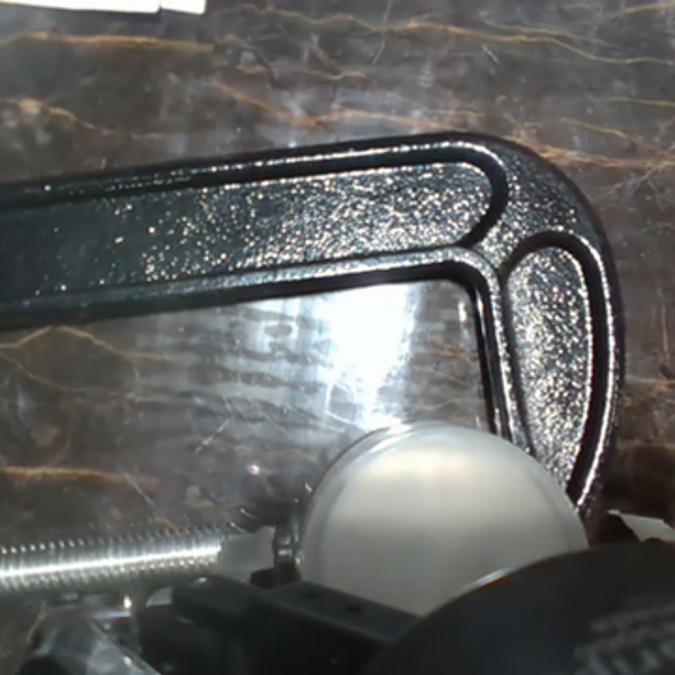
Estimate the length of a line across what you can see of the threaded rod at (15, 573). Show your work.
Real size ≈ 1.5 cm
Edges: (13, 547), (17, 597)
Size in the image = √((17 - 13)² + (597 - 547)²) = 50 px
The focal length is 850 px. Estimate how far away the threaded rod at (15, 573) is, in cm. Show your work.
Depth = focal length × real size / size in the image = 850 × 1.5 / 50 = 25.5 cm
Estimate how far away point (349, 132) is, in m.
0.28
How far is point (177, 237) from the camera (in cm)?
27.4
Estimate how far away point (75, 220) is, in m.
0.28
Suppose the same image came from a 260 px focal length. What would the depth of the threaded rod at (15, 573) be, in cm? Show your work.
Depth = focal length × real size / size in the image = 260 × 1.5 / 50 = 7.8 cm
